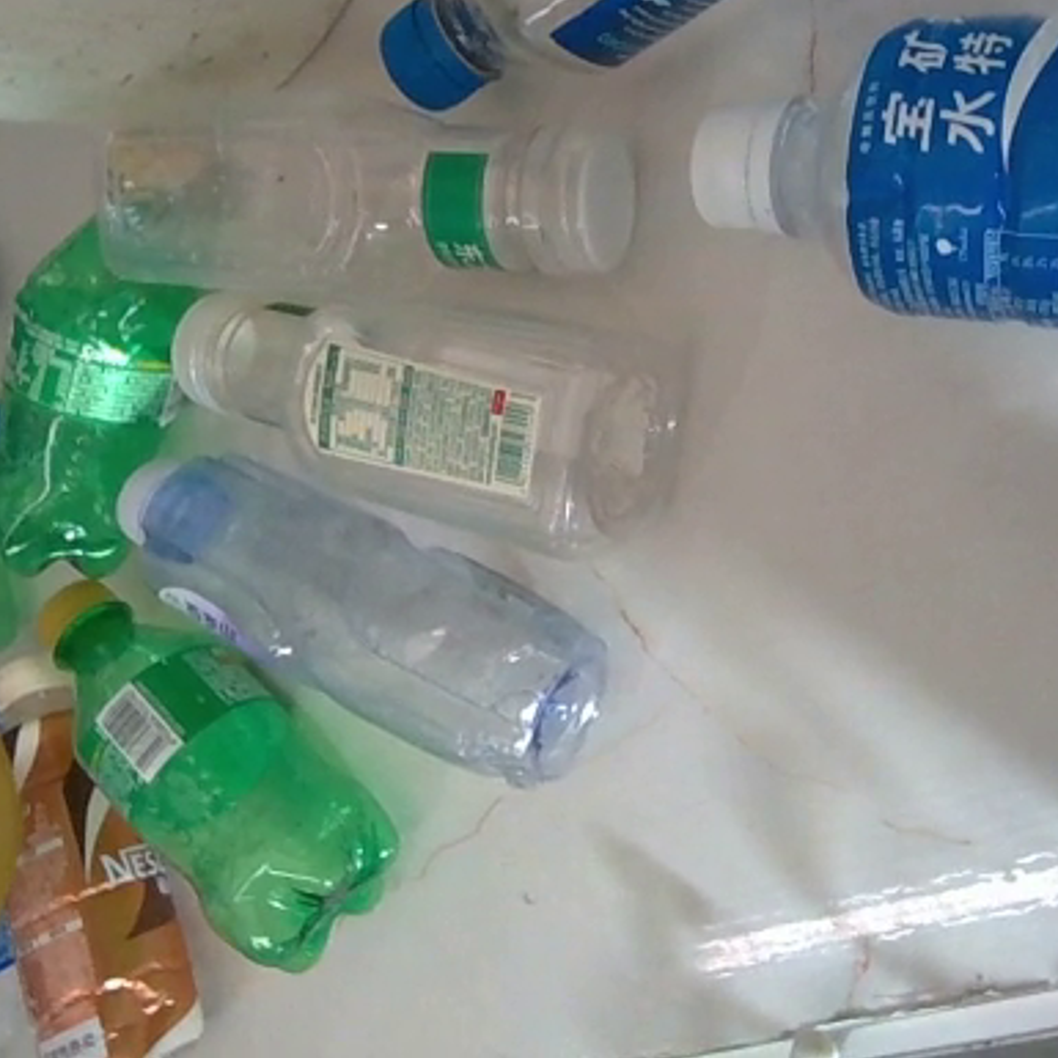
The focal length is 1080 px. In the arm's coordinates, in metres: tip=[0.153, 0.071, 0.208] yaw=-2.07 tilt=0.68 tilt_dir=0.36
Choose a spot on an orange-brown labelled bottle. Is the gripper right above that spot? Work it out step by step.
Orange-brown labelled bottle: pixel (108, 974)
Spot straight below the gripper: (980, 516)
Gap right in the image ≈ -0.281 m
Gap up in the image ≈ -0.183 m
Image right, in the arm's axes = (cos(yaw), sin(yaw)) = (cos(-2.07), sin(-2.07)) = (-0.479, -0.878)
Image up, in the arm's axes = (-sin(yaw), cos(yaw)) = (0.878, -0.479)
Move = gap right × image right + gap up × image up = -0.281 × (-0.479, -0.878) + (-0.183) × (0.878, -0.479) = (-0.026, 0.334) m
New position = tip + move = (0.153, 0.071) + (-0.026, 0.334) = (0.127, 0.405) m
Length of the move = √((-0.026)² + 0.334²) = 0.335 m
Lined up (within 0.02 m)? 0.335 ≥ 0.02, so no
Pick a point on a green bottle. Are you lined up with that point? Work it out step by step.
Green bottle: pixel (284, 845)
Spot straight below the gripper: (980, 516)
Gap right in the image ≈ -0.191 m
Gap up in the image ≈ -0.112 m
Image right, in the arm's axes = (cos(yaw), sin(yaw)) = (cos(-2.07), sin(-2.07)) = (-0.479, -0.878)
Image up, in the arm's axes = (-sin(yaw), cos(yaw)) = (0.878, -0.479)
Move = gap right × image right + gap up × image up = -0.191 × (-0.479, -0.878) + (-0.112) × (0.878, -0.479) = (-0.007, 0.221) m
New position = tip + move = (0.153, 0.071) + (-0.007, 0.221) = (0.146, 0.292) m
Length of the move = √((-0.007)² + 0.221²) = 0.221 m
Lined up (within 0.02 m)? 0.221 ≥ 0.02, so no
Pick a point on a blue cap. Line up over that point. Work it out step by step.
Blue cap: pixel (424, 61)
Spot straight below the gripper: (980, 516)
Gap right in the image ≈ -0.139 m
Gap up in the image ≈ 0.119 m
Image right, in the arm's axes = (cos(yaw), sin(yaw)) = (cos(-2.07), sin(-2.07)) = (-0.479, -0.878)
Image up, in the arm's axes = (-sin(yaw), cos(yaw)) = (0.878, -0.479)
Move = gap right × image right + gap up × image up = -0.139 × (-0.479, -0.878) + 0.119 × (0.878, -0.479) = (0.171, 0.065) m
New position = tip + move = (0.153, 0.071) + (0.171, 0.065) = (0.324, 0.136) m
Length of the move = √(0.171² + 0.065²) = 0.183 m
Lined up before the move (within 0.02 m)? 0.183 ≥ 0.02, so no
